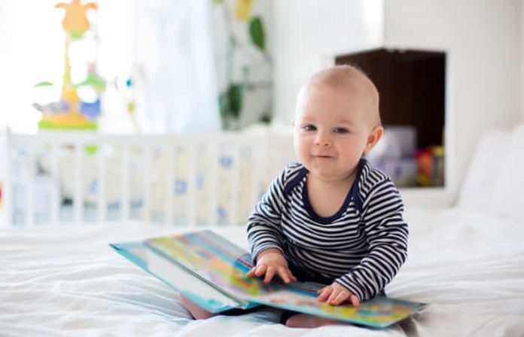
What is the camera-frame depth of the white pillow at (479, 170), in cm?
211.9
